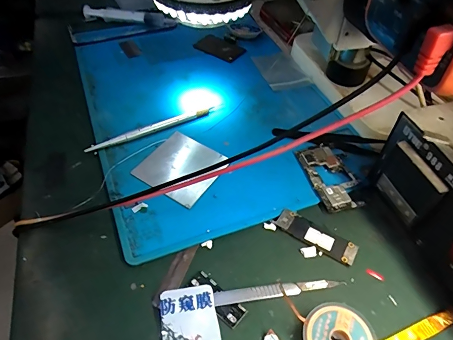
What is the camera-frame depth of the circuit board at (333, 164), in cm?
31.5
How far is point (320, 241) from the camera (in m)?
0.275
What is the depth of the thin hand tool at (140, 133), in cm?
34.3
